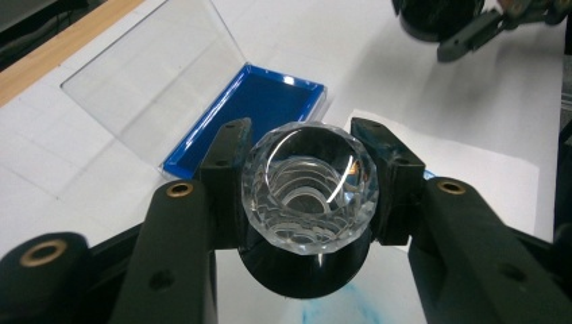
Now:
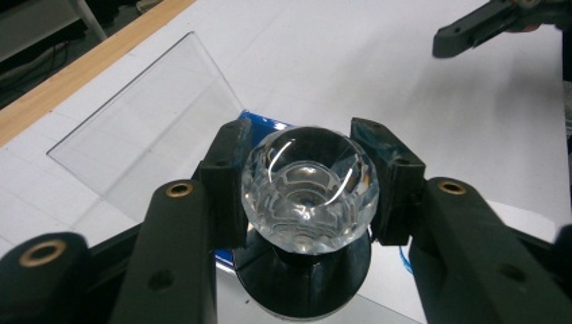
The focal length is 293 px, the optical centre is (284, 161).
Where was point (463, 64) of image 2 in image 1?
hidden
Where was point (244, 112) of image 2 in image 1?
[246, 65]
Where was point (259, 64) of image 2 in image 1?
[262, 21]
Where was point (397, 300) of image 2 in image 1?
hidden
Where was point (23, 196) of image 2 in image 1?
[38, 141]
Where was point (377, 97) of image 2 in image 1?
[377, 54]
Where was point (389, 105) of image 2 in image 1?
[389, 61]
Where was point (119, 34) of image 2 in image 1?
out of view
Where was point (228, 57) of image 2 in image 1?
[232, 15]
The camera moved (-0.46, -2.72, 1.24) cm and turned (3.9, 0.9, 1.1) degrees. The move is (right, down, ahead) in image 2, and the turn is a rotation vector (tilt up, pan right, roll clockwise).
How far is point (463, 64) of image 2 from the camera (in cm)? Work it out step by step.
In image 1: hidden, so can't triangulate
Depth by eye ≈ 32.4 cm
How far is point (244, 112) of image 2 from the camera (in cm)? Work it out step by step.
In image 1: (246, 65)
Lens distortion: small
Corrected for the turn = (246, 65) rotated by (-3.9, -0.9, -1.1) degrees = (240, 87)
Disparity in y = 87 - 112 = -25 px
Pixels from centre = 87 - 161 = -74 px
Depth = (focal length * move down - pixels from centre * move ahead) / disparity = (293 * (-2.72) - (-74) * 1.24) / (-25) = (-796.96 - (-91.76)) / (-25) = -705.2 / (-25) = 28.2 cm
